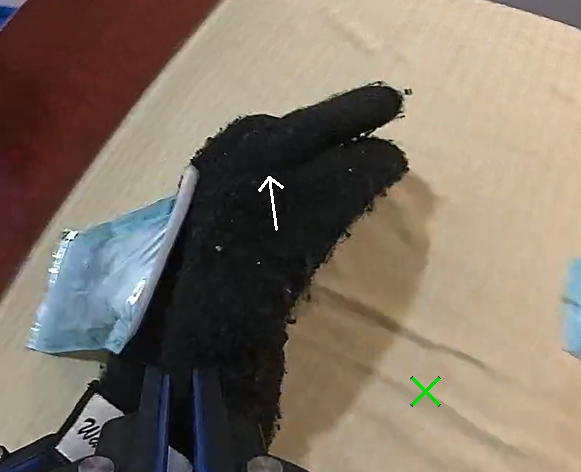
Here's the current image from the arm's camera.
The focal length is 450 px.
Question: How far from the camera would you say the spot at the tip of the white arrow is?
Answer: ~11.9 cm

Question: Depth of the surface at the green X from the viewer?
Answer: ~15.0 cm

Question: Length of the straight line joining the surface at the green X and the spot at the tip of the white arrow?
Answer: ~9.3 cm

